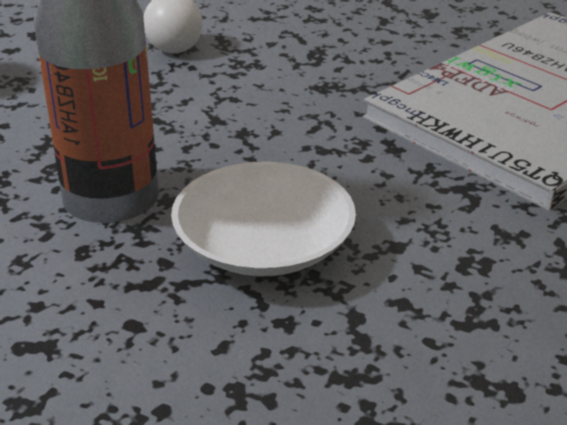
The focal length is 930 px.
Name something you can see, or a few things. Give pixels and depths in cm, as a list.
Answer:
- book (493,110): 54.2 cm
- ball (173,25): 60.3 cm

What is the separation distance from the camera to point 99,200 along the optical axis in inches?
18.16

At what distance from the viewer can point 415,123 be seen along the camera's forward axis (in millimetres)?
529

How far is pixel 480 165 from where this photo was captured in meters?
0.506

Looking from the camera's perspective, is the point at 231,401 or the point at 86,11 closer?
the point at 231,401

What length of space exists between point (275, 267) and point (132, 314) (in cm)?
6.7

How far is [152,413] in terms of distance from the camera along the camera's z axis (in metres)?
0.365

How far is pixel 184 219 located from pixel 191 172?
2.64 inches

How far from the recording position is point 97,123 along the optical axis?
17.16 inches

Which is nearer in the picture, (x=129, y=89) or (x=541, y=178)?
(x=129, y=89)

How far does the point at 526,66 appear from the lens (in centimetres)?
58.9

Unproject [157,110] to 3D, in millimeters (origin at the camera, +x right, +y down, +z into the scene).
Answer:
(-77, -62, 565)

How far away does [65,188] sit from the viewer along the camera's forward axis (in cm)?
46.7

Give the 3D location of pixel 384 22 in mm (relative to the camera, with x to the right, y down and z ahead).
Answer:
(74, -138, 674)

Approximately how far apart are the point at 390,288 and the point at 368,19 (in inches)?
12.07

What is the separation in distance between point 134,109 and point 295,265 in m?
0.110

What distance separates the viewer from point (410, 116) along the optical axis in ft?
1.756

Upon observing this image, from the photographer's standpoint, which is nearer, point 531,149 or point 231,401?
point 231,401
